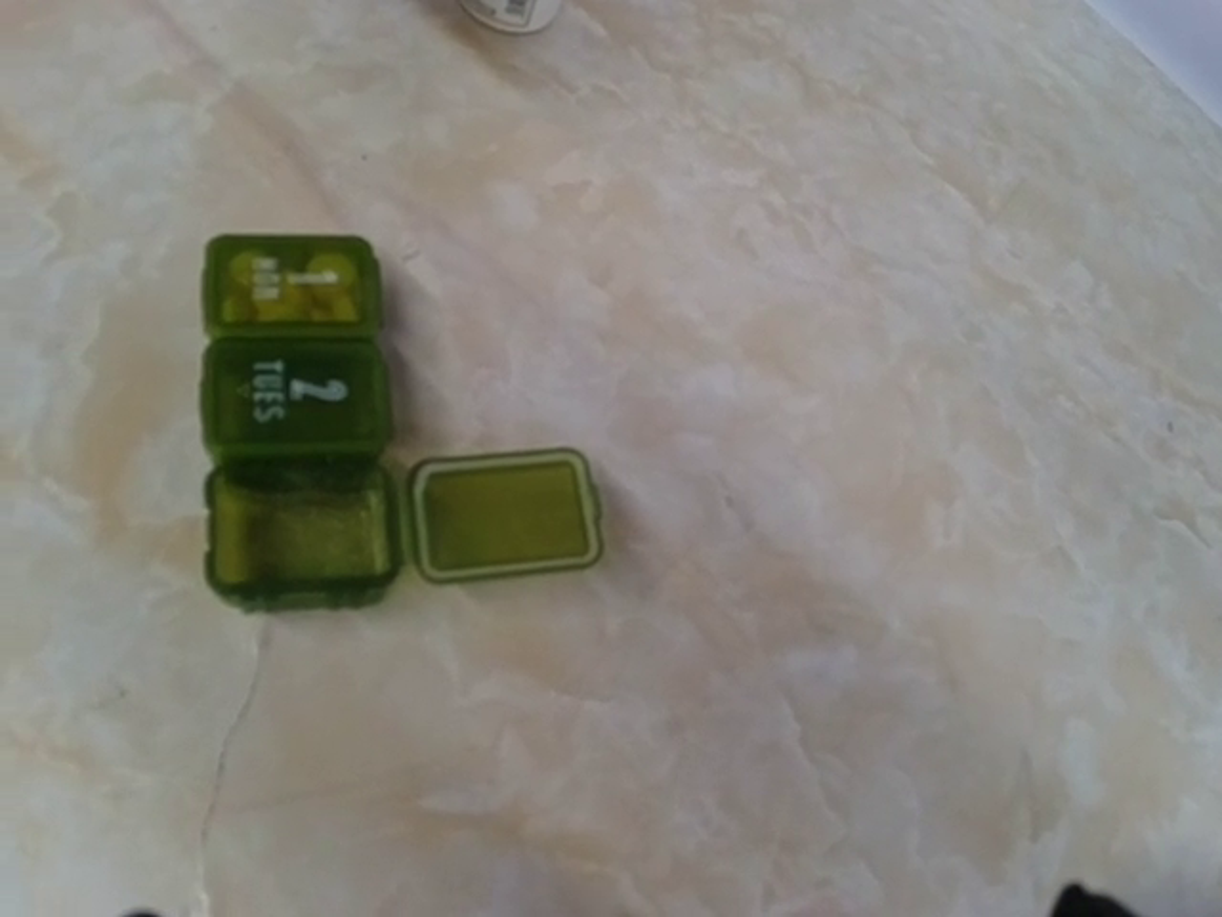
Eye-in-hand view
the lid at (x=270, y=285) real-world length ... 1.6 in
